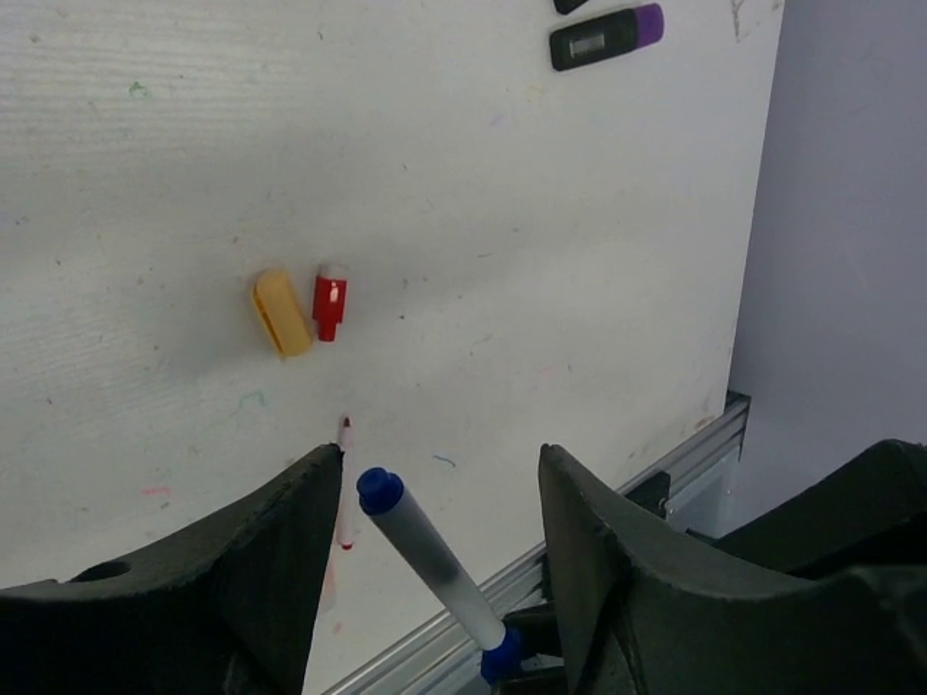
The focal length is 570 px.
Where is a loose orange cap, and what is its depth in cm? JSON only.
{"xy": [283, 310], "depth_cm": 26.6}
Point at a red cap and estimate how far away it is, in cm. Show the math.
Location: (330, 303)
Opposite edges: (325, 341), (331, 278)
Size in pixels = sqrt((331 - 325)**2 + (341 - 278)**2) = 63 px
True size ~ 3.4 cm
Depth = focal length * true size / size in pixels = 570 * 3.4 / 63 = 30.8 cm
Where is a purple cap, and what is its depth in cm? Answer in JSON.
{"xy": [649, 23], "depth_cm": 38.9}
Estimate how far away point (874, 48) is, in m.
0.530
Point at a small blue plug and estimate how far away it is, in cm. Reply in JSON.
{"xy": [380, 491], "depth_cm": 11.6}
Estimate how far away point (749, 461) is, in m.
0.760
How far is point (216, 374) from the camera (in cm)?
27.4
